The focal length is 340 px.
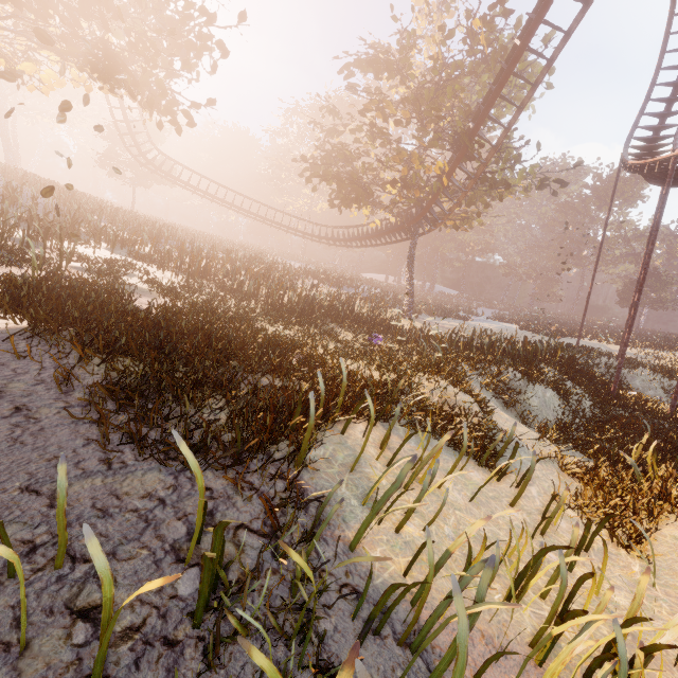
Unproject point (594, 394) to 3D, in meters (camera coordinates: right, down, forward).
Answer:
(10.05, 2.19, 13.32)

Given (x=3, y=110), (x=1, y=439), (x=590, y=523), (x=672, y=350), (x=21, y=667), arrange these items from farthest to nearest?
(x=3, y=110) > (x=672, y=350) > (x=590, y=523) > (x=1, y=439) > (x=21, y=667)

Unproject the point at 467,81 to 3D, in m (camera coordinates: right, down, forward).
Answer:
(8.93, -17.89, 23.52)

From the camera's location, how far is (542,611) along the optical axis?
3957 mm

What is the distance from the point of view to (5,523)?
249cm

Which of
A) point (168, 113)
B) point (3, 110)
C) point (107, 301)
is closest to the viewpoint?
point (107, 301)

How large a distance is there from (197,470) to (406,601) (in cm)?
218

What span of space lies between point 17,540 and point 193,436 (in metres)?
1.84

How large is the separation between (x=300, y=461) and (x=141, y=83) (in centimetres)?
1331

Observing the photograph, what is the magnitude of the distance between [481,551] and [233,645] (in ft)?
8.65

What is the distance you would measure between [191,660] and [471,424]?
7.30 metres

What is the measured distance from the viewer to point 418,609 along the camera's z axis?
2488 mm

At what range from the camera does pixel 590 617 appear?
2.56 metres

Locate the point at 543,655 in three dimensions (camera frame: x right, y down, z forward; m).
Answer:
(1.88, 2.90, 3.11)

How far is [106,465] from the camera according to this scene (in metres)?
3.31

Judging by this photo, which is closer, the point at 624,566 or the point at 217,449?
the point at 217,449

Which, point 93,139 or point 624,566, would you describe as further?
point 93,139

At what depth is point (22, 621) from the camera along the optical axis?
1.78m

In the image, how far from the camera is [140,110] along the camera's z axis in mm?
27375

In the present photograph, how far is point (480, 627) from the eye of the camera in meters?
3.21

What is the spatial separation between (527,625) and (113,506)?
4.30m

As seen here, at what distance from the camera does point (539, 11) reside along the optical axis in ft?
44.5

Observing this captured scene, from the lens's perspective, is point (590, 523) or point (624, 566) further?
point (624, 566)
